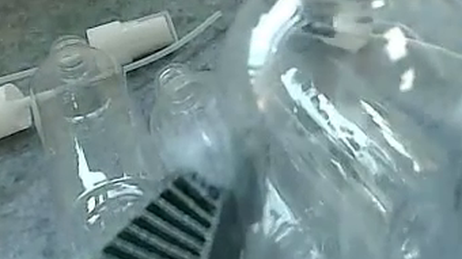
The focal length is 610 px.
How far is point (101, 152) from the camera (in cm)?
26.9
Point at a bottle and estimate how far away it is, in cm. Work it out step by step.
Pixel: (93, 133)
Edges: (45, 151), (142, 125)
Span in the image = √((142 - 45)² + (151 - 125)²) = 100 px
Physical span ≈ 4.5 cm
Depth = focal length · physical span / span in the image = 610 · 4.5 / 100 = 27.4 cm
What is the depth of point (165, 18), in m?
0.307
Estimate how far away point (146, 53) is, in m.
0.306
